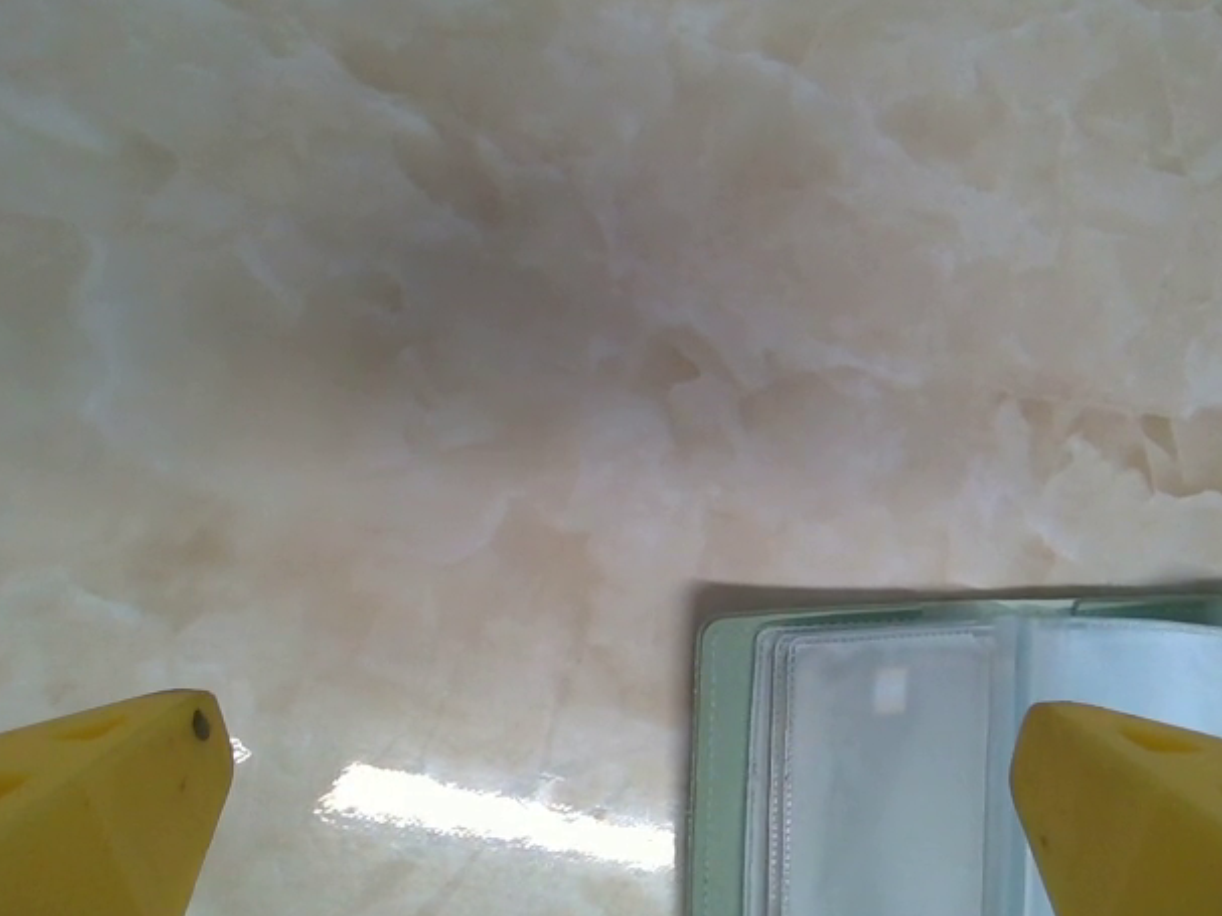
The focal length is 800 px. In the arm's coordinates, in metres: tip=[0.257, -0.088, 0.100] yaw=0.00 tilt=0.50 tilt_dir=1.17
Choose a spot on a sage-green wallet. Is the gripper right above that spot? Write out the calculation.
Sage-green wallet: at (858, 723)
Spot straight below the gripper: (537, 595)
Offset right in the image ≈ 0.080 m
Offset up in the image ≈ -0.034 m
Image right, in the arm's axes = (cos(yaw), sin(yaw)) = (cos(0.00), sin(0.00)) = (1.000, 0.000)
Image up, in the arm's axes = (-sin(yaw), cos(yaw)) = (0.000, 1.000)
Move = offset right × image right + offset up × image up = 0.080 × (1.000, 0.000) + (-0.034) × (0.000, 1.000) = (0.080, -0.034) m
Goal = tip + move = (0.257, -0.088) + (0.080, -0.034) = (0.337, -0.122) m
Distance to move = √(0.080² + (-0.034)²) = 0.087 m
Lined up (within 0.02 m)? 0.087 ≥ 0.02, so no
